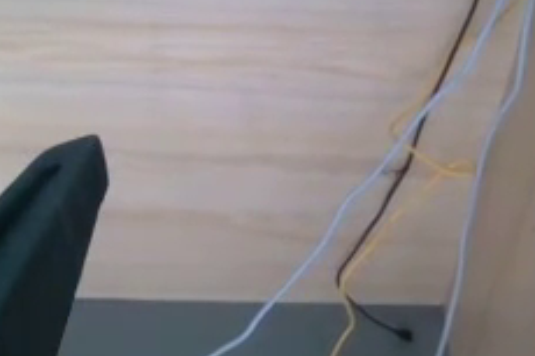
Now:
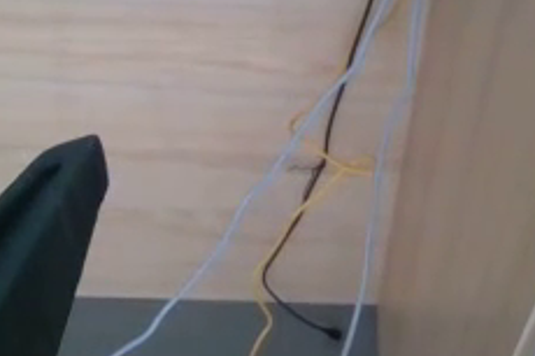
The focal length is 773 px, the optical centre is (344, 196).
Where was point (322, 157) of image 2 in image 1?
[408, 160]
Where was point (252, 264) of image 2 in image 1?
[326, 266]
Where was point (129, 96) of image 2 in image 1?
[222, 101]
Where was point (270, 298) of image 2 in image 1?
[347, 301]
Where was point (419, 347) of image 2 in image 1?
[526, 347]
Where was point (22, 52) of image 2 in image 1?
[121, 58]
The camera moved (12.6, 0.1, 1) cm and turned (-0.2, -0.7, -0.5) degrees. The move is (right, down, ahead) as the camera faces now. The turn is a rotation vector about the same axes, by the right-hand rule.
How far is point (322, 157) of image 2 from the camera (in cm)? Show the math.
Same point in image 1: (408, 160)
Lens distortion: small
With the camera's turn undone = (408, 160) rotated by (0.2, 0.7, 0.5) degrees = (418, 158)
Shift in x = 418 - 322 = 96 px
Pixels from centre = 418 - 344 = 74 px
Depth = (focal length * move right - pixels from centre * move ahead) / shift = (773 * 12.6 - 74 * 1) / 96 = (9739.8 - 74) / 96 = 9665.8 / 96 = 100.7 cm
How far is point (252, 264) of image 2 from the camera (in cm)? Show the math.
Same point in image 1: (326, 266)
Lens distortion: small
With the camera's turn undone = (326, 266) rotated by (0.2, 0.7, 0.5) degrees = (335, 263)
Shift in x = 335 - 252 = 83 px
Pixels from centre = 335 - 344 = -9 px
Depth = (focal length * move right - pixels from centre * move ahead) / shift = (773 * 12.6 - (-9) * 1) / 83 = (9739.8 - (-9)) / 83 = 9748.8 / 83 = 117.5 cm
